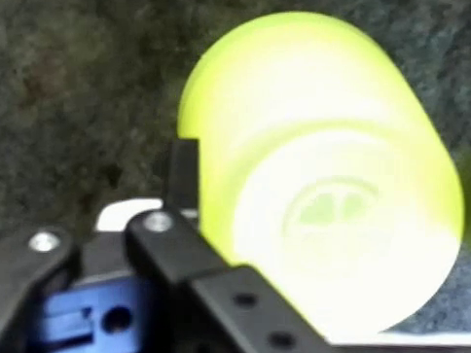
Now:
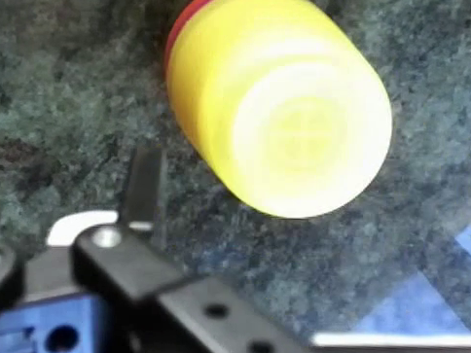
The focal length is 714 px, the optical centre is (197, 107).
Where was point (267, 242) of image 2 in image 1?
out of view
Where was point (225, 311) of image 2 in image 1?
on the gripper
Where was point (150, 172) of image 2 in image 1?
on the gripper
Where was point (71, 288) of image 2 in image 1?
on the gripper
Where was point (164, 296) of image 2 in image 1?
on the gripper
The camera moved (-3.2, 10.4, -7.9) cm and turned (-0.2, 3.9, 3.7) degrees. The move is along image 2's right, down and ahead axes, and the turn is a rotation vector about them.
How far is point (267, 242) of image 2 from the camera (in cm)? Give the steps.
In image 1: out of view, so can't triangulate
Depth by eye ≈ 35.7 cm
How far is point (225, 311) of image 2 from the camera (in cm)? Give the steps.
In image 1: it moves with the camera, so can't triangulate
Depth by eye ≈ 9.3 cm
